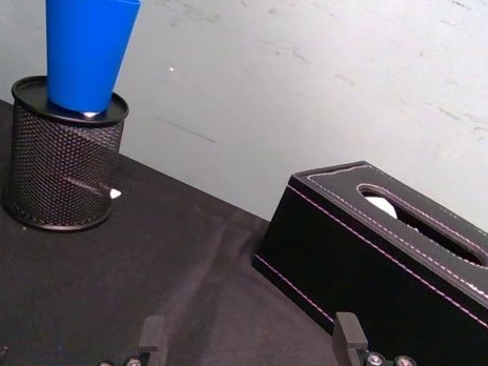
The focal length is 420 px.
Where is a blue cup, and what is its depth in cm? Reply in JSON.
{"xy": [90, 17], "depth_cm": 25.8}
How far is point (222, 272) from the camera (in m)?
0.34
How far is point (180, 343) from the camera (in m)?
0.27
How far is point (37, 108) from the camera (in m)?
0.28
